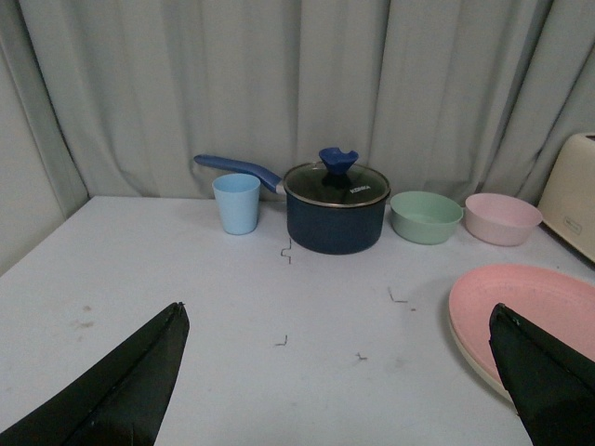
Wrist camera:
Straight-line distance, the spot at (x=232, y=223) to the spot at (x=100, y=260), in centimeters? 20.6 centimeters
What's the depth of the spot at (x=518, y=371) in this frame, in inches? 3.5 inches
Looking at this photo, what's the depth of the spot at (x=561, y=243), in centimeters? 61.6 centimeters
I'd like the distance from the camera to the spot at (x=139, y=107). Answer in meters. 0.598 meters
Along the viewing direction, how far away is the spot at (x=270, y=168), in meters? 0.666 meters
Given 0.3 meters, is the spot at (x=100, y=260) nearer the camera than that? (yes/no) no
